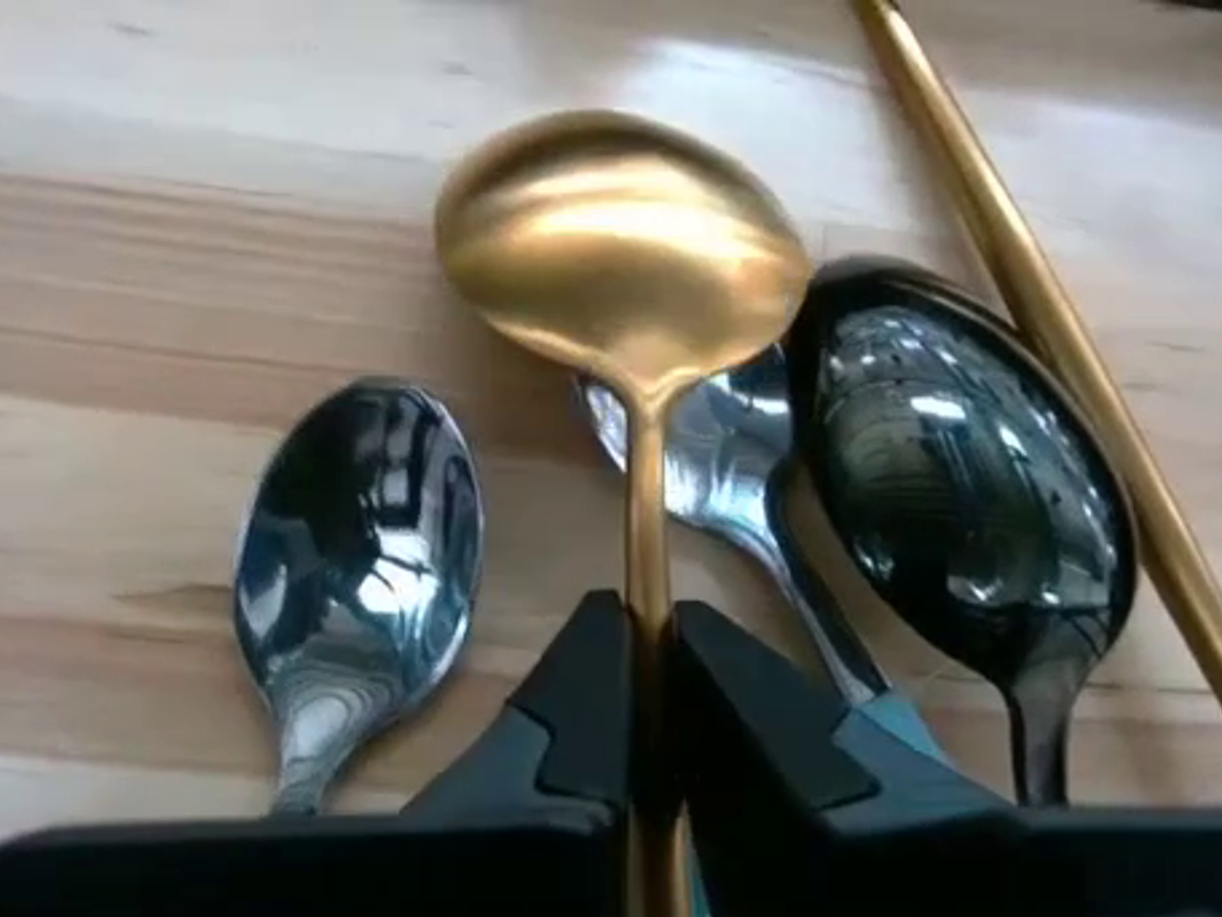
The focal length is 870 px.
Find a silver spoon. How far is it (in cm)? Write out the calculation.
Location: (357, 580)
Edge pixels: (233, 580), (469, 617)
Size in pixels = sqrt((469 - 233)**2 + (617 - 580)**2) = 239 px
Actual size ~ 2.9 cm
Distance from the camera = focal length * actual size / size in pixels = 870 * 2.9 / 239 = 10.6 cm
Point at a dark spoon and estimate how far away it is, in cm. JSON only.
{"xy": [960, 510], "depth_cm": 10.8}
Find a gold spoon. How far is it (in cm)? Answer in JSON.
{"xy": [620, 248], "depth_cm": 11.4}
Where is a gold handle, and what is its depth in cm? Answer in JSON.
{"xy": [1054, 349], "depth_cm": 12.7}
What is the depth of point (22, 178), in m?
0.123
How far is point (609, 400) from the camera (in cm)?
11.6
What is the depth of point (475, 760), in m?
0.064
